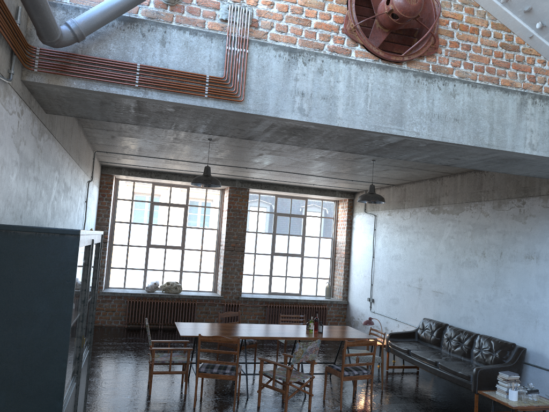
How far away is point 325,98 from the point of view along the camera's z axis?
4.41 m

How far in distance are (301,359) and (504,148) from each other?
12.1 ft

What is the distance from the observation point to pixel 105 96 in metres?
4.01

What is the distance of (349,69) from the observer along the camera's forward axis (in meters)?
4.50

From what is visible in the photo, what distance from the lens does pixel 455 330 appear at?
834 centimetres

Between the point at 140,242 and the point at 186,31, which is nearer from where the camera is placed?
the point at 186,31

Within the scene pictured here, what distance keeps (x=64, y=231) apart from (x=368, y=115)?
2.85m

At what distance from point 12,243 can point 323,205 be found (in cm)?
1147

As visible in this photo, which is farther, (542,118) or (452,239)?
(452,239)

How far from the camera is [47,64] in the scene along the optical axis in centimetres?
377

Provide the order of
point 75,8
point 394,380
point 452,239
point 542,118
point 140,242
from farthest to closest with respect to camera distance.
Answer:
point 140,242 > point 452,239 > point 394,380 > point 542,118 > point 75,8

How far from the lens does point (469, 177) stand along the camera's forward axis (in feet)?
29.0

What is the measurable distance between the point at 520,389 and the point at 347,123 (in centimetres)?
451

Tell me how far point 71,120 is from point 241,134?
2.71 meters

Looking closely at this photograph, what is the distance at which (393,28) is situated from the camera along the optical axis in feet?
15.6

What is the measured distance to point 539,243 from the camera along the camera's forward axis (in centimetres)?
719

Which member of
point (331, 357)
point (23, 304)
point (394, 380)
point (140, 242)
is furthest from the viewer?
point (140, 242)

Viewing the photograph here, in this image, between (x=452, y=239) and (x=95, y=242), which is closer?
(x=95, y=242)

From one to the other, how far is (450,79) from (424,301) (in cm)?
616

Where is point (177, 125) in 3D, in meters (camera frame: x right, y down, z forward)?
(-0.99, -0.82, 4.85)

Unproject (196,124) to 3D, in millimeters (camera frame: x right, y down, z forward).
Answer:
(-779, -816, 4747)

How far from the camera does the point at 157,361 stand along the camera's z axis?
691cm

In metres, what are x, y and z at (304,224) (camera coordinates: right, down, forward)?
(0.89, 0.54, 13.95)
